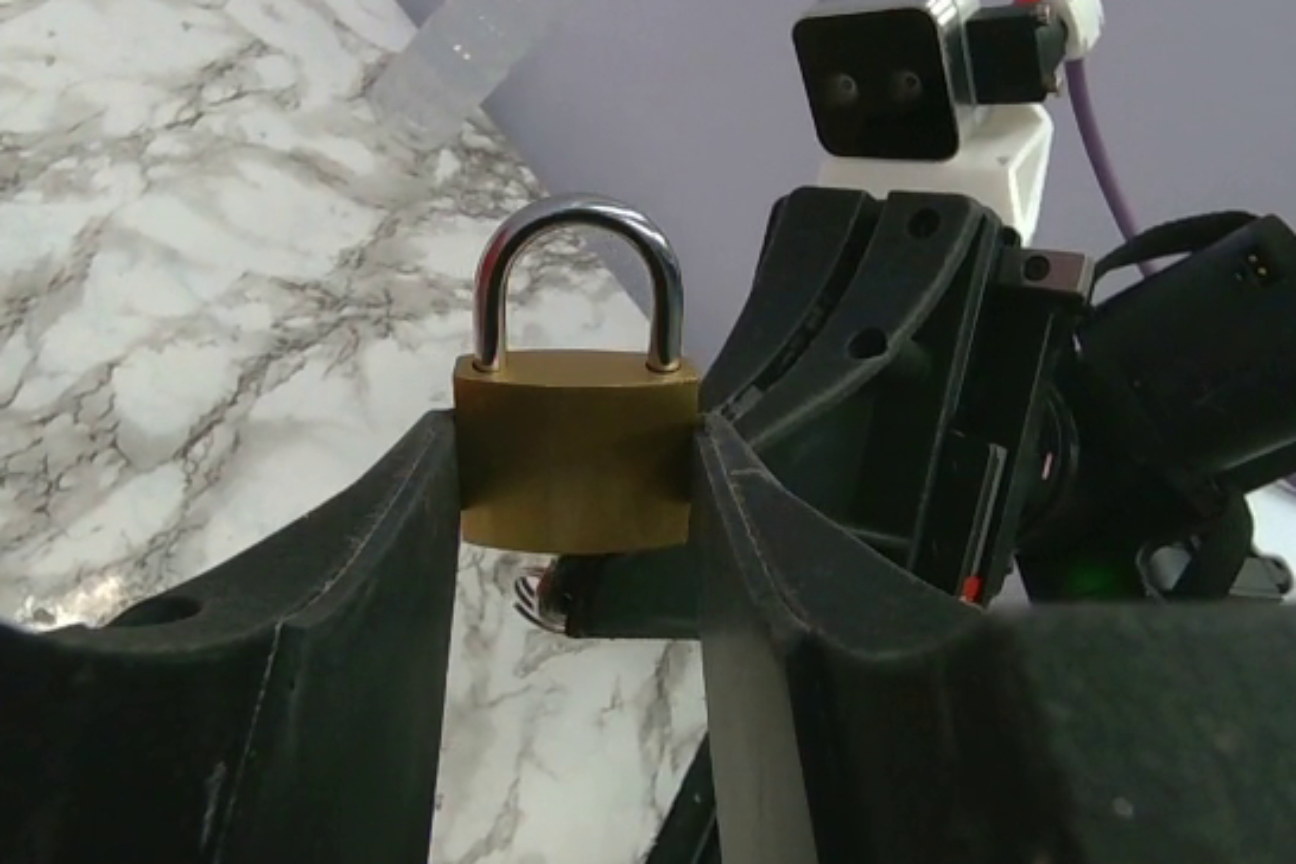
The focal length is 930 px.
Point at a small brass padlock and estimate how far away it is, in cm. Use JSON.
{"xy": [573, 440], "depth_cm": 13.7}
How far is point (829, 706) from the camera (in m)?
0.048
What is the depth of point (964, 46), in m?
0.223
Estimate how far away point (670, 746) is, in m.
0.529
